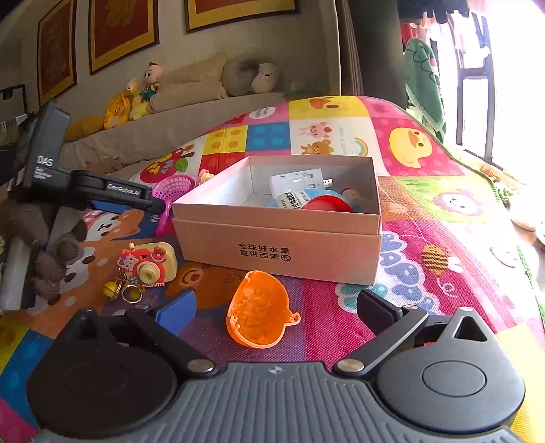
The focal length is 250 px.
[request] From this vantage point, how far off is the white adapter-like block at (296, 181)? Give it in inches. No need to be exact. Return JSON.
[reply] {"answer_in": 14}
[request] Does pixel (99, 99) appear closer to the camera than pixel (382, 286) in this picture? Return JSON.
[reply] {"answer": false}
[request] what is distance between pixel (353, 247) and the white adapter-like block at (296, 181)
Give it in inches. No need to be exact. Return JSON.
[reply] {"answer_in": 7}
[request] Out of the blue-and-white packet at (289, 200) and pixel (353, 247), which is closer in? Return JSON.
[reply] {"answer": "pixel (353, 247)"}
